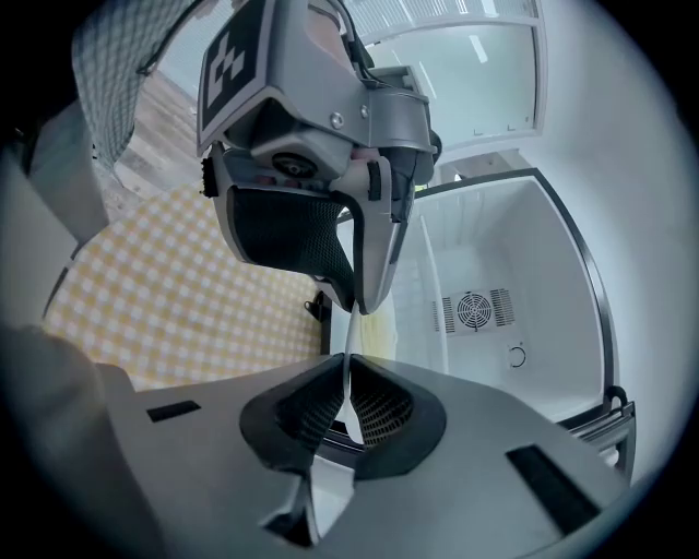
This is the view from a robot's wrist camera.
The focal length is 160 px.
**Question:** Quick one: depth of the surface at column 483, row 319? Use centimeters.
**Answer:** 31.7 cm

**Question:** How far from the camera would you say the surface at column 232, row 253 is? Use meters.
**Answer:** 0.196 m

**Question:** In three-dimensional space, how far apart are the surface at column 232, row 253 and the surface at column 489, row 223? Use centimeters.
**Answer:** 49.8 cm

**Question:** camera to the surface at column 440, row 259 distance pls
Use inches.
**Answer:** 16.7 in

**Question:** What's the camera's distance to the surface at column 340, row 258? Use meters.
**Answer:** 0.131 m

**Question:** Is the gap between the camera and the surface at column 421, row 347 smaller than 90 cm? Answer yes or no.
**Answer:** yes

